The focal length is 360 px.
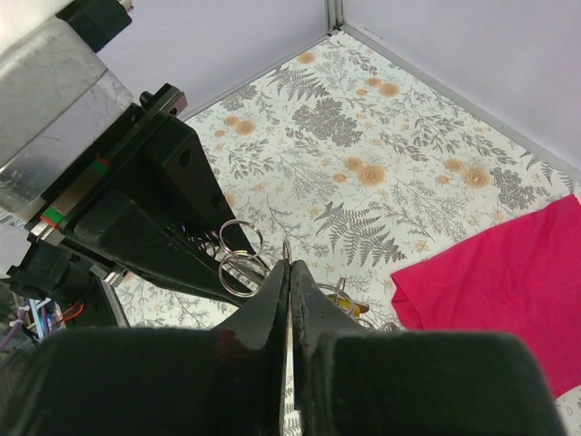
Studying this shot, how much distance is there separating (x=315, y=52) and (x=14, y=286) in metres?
0.727

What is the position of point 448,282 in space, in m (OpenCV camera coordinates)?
(0.216, 0.085, 0.492)

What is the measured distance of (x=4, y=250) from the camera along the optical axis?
440 mm

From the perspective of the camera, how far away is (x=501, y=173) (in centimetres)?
58.8

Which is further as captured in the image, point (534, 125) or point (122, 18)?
point (534, 125)

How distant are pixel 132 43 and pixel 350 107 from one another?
1.428 ft

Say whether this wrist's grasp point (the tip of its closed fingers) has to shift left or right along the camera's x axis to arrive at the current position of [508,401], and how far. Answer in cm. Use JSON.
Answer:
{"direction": "right", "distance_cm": 1.9}

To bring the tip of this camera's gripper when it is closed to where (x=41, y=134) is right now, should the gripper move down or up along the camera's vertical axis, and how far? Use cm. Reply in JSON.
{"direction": "up", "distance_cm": 3.9}

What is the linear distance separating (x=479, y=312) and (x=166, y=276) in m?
0.444

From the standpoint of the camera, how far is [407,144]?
64.5 cm

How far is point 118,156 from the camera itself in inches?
5.34

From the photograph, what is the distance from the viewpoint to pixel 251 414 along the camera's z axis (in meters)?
0.047

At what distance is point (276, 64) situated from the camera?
0.827 m

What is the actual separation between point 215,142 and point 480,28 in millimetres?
514

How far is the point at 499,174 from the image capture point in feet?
1.925

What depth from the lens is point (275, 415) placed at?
0.219ft

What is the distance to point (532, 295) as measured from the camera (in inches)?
18.47

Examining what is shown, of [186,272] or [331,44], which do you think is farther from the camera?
[331,44]

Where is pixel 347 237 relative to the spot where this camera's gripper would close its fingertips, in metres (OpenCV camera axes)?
(0.086, 0.006, 0.422)

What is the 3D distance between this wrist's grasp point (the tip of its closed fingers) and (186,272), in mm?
52

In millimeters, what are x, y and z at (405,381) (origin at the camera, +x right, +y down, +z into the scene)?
(10, 14, 31)

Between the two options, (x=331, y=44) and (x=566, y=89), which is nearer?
(x=566, y=89)

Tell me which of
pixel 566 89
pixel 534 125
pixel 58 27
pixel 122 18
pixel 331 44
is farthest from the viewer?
pixel 331 44

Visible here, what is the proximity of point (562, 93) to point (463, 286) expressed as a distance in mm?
338

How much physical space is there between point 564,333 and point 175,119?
1.711 feet

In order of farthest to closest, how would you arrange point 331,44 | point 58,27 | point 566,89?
point 331,44, point 566,89, point 58,27

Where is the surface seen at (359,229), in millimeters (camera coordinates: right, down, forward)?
(105, 12, 576)
